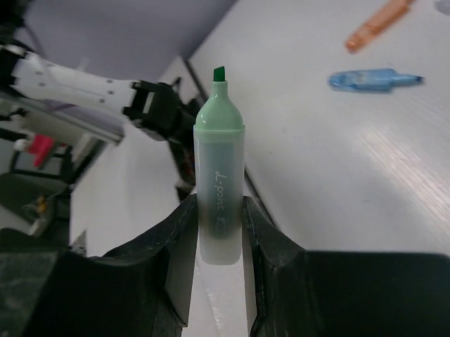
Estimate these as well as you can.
I want to know how far the mint-green highlighter is from the camera. Reply in plain English.
Along the camera's viewing axis, the mint-green highlighter is 126 millimeters out.
What width must the gripper clear to close on the mint-green highlighter? Reply in plain English.
The mint-green highlighter measures 24 millimeters across.
Range to the orange pen? Reply in plain English.
Seen from the camera, the orange pen lies at a depth of 375 millimeters.
